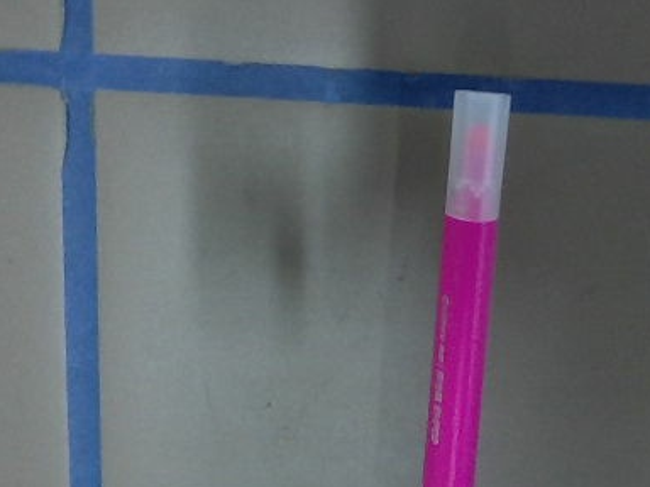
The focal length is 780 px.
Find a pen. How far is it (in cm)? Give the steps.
Location: (459, 364)
Edges: (438, 309), (490, 314)
Apparent span = sqrt((490 - 438)^2 + (314 - 309)^2) = 52 px
Actual span ≈ 1.4 cm
Depth = focal length * actual span / apparent span = 780 * 1.4 / 52 = 21.0 cm
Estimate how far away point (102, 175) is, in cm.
21.5
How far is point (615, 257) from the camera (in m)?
0.223
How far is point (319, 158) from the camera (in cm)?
21.5
